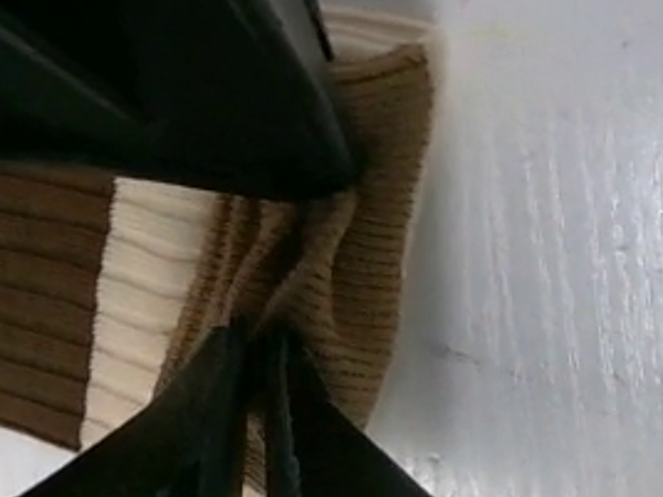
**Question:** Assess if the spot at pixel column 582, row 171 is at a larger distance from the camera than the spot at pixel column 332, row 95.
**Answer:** yes

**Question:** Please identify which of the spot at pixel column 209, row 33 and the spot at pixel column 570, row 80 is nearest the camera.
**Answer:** spot at pixel column 209, row 33

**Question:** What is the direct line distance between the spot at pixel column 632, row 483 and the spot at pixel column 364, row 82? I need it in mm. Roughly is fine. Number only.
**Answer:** 76

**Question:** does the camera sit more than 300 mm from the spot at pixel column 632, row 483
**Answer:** no

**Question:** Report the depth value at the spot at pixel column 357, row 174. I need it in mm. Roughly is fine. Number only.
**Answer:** 142

